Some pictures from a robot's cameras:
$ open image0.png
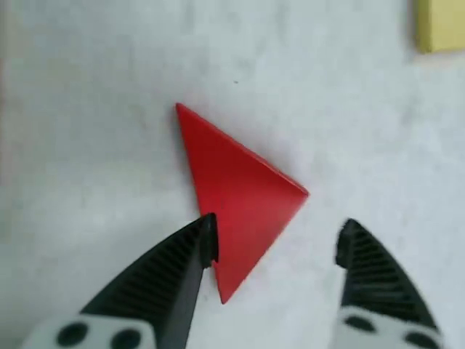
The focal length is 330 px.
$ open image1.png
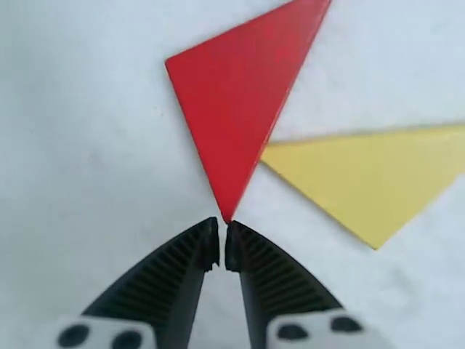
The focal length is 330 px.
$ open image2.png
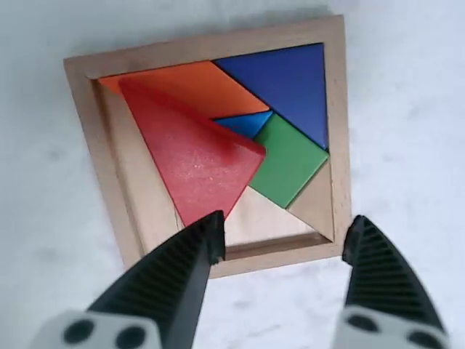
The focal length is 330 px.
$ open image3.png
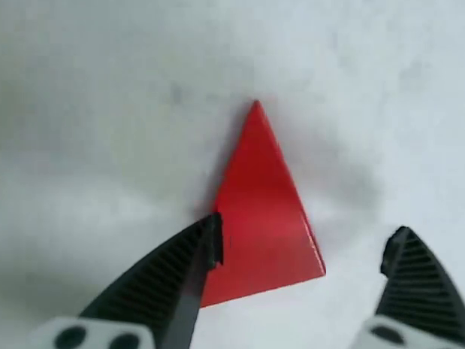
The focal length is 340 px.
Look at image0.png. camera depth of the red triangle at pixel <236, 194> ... 14.2 cm
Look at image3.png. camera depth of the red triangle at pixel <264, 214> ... 12.2 cm
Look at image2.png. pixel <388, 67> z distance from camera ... 17.9 cm
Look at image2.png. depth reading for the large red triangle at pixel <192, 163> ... 15.5 cm
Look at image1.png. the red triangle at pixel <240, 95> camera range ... 12.8 cm
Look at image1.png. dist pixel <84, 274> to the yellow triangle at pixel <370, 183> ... 15.6 cm
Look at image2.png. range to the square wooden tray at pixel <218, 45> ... 14.7 cm
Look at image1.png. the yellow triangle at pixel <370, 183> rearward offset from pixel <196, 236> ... 2.4 cm
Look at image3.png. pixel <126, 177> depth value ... 12.7 cm
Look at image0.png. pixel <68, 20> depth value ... 13.4 cm
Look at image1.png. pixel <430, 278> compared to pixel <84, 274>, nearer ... pixel <430, 278>
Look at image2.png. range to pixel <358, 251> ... 10.2 cm
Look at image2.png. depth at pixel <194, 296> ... 9.9 cm
